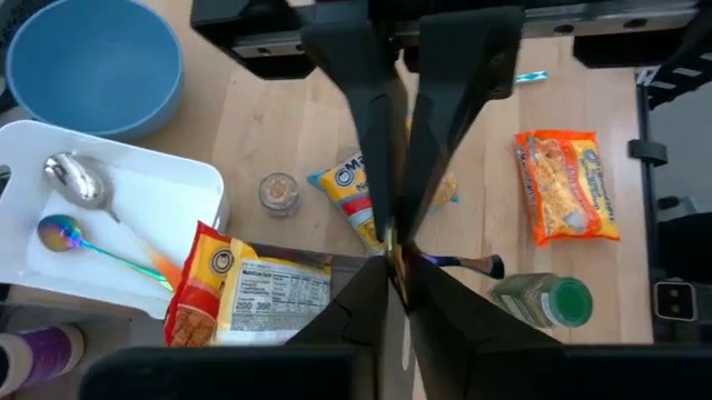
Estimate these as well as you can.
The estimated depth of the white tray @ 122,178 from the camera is 381 millimetres.
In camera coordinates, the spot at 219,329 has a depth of 266 millimetres.
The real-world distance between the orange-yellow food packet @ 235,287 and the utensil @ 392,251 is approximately 207 millimetres.
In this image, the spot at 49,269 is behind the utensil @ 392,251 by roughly 249 millimetres.
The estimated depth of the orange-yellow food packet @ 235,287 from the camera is 276 millimetres.
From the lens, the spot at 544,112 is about 490 millimetres away.
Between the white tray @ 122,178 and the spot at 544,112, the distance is 526 millimetres.
